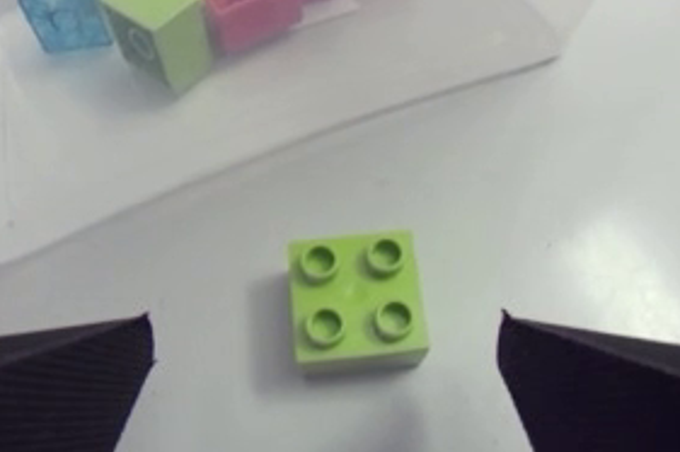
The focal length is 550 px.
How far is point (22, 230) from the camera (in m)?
0.164
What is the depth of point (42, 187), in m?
0.169
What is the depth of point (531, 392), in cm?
8.8
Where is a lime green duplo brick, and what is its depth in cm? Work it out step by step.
Position in the image: (356, 300)
Edges: (288, 307), (421, 295)
Size in pixels = √((421 - 288)² + (307 - 295)²) = 134 px
Physical size ≈ 3.2 cm
Distance = focal length × physical size / size in pixels = 550 × 3.2 / 134 = 13.1 cm
